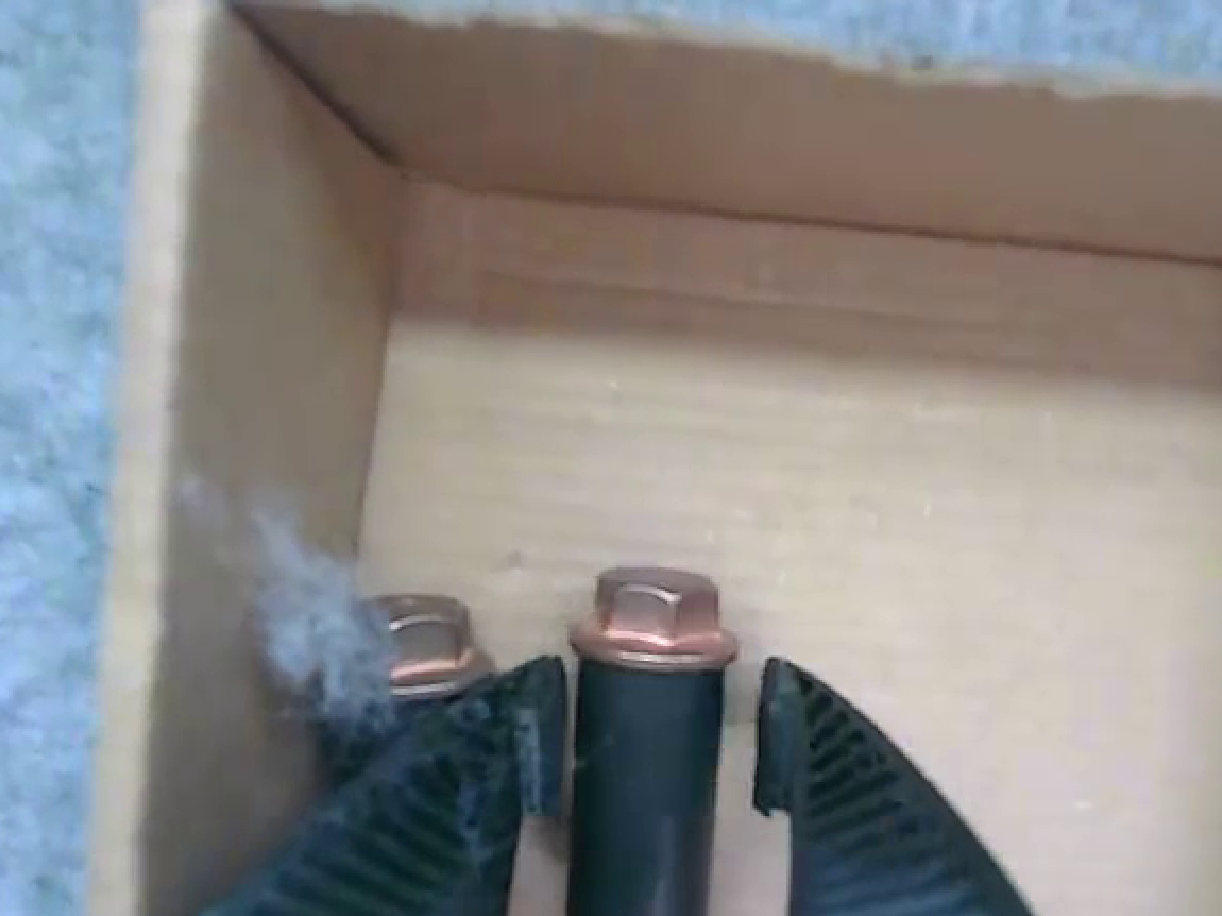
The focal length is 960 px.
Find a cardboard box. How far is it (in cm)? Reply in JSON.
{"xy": [793, 277], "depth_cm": 12.6}
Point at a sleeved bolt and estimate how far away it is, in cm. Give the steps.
Location: (645, 819)
Opposite edges: (575, 793), (715, 794)
Size in the image = sqrt((715 - 575)^2 + (794 - 793)^2) = 140 px
Actual size: about 1.7 cm
Distance from the camera = focal length * actual size / size in the image = 960 * 1.7 / 140 = 11.7 cm
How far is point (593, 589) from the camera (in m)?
0.128
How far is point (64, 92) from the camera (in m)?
0.124
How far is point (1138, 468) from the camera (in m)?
0.128
